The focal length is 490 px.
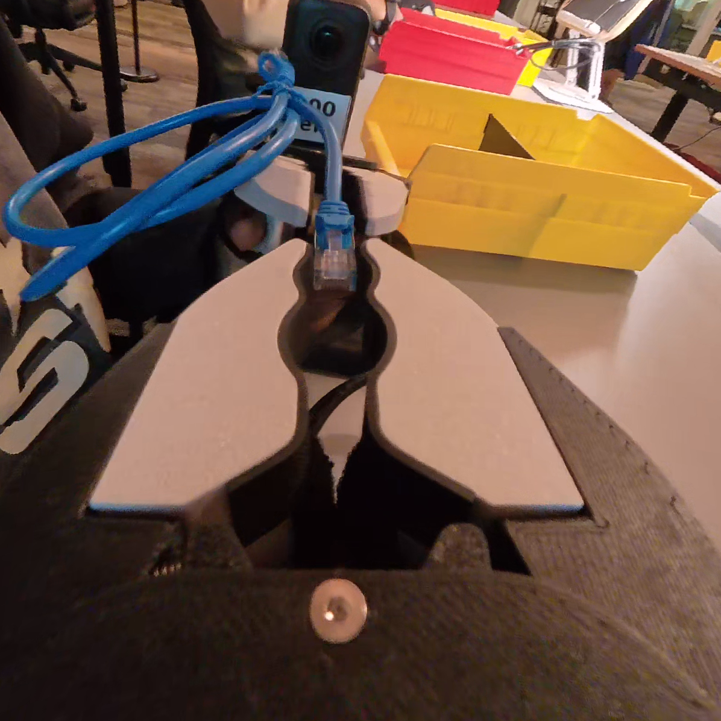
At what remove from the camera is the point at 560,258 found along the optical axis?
47.9 centimetres

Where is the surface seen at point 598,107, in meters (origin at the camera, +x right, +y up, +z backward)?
(0.571, 0.616, -1.104)

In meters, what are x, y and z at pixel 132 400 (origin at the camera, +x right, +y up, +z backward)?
(-0.037, -0.006, -0.079)

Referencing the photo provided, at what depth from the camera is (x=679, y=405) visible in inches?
14.82

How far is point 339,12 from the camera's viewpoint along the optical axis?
8.63 inches

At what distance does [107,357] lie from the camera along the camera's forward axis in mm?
281

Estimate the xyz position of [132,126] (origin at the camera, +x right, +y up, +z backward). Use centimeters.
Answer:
(-109.8, 113.0, -212.1)

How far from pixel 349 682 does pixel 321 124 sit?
0.509 ft

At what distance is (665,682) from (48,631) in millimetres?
61

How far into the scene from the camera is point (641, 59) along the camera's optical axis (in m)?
3.52

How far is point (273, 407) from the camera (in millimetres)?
79

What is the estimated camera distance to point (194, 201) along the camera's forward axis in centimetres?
14.2

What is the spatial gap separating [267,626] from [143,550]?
0.76 inches

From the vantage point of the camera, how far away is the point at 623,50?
3.66 metres

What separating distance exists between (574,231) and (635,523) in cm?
43.7

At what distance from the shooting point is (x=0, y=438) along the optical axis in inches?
8.97
